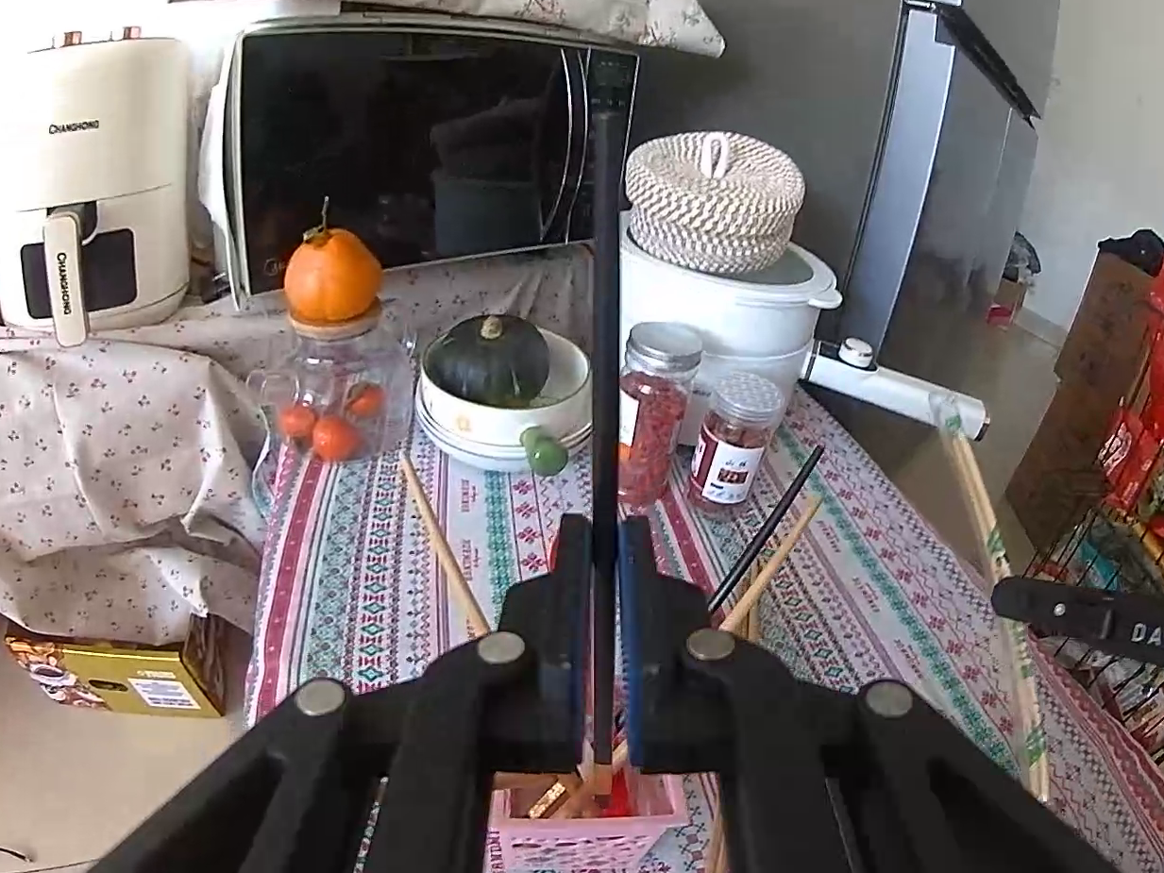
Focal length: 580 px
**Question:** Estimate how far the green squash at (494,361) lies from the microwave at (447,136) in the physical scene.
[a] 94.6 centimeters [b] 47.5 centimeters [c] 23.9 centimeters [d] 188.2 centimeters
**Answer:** c

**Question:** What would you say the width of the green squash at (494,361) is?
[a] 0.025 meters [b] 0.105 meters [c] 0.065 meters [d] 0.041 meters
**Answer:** b

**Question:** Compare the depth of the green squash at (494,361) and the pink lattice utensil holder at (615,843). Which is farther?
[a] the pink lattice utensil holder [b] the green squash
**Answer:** b

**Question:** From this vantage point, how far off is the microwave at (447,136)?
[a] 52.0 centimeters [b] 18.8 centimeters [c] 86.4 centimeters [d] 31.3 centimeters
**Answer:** a

